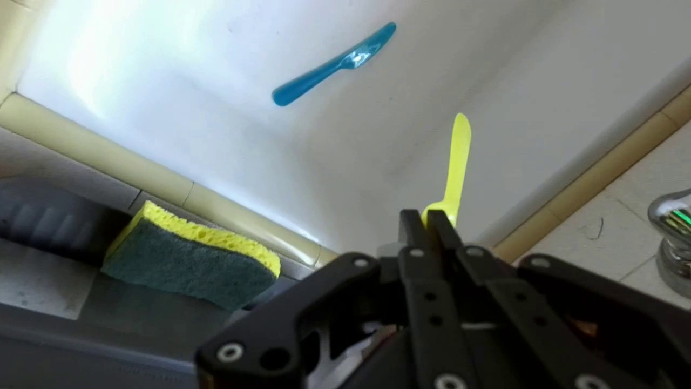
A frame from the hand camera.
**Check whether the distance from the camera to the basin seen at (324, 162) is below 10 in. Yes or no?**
no

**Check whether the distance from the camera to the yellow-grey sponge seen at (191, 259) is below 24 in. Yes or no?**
yes

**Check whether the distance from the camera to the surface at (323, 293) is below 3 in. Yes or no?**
no

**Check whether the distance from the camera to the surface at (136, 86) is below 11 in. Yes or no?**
no

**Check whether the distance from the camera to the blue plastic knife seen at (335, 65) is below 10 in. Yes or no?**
no

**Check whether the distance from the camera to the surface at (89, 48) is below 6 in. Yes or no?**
no

